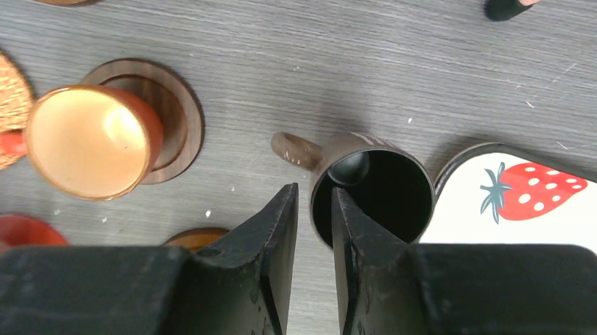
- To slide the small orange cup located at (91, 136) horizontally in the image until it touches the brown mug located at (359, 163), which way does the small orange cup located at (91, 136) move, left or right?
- right
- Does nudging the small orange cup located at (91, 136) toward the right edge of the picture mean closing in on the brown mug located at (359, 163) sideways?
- yes
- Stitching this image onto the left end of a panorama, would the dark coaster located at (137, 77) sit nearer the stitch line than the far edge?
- no
